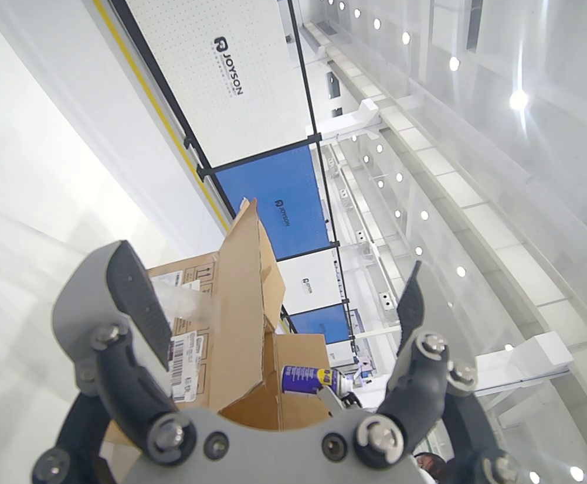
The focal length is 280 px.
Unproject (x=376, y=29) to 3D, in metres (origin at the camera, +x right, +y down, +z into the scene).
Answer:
(1.930, -4.958, 6.564)

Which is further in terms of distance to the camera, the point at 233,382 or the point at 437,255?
the point at 437,255

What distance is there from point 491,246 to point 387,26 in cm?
514.8

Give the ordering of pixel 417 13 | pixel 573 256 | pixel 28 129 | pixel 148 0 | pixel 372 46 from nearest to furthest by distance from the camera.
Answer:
pixel 28 129, pixel 148 0, pixel 573 256, pixel 417 13, pixel 372 46

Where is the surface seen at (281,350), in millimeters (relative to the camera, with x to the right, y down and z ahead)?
(-27, 247, 629)

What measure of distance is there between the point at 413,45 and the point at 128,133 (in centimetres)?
620.4

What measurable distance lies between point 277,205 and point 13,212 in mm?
2751

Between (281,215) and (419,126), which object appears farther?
(419,126)

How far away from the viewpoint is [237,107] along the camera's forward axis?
225.7cm

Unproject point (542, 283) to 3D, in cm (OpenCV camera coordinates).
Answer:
(372.7, 63.0, 422.4)

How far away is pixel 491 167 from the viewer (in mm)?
4911

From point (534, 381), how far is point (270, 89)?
5.18 m

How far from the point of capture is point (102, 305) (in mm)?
80

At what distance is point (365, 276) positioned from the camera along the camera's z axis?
6.69m

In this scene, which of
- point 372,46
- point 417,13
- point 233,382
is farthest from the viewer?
point 372,46

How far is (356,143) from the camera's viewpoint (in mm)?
8017

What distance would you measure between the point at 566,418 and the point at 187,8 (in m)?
6.55

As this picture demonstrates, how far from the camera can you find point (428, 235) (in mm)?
6382

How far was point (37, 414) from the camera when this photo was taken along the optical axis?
0.823 ft

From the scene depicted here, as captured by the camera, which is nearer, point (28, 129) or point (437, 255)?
point (28, 129)

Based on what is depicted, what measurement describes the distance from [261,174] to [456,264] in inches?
185.04

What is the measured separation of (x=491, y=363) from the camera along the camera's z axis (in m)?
4.46

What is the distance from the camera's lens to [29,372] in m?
0.26
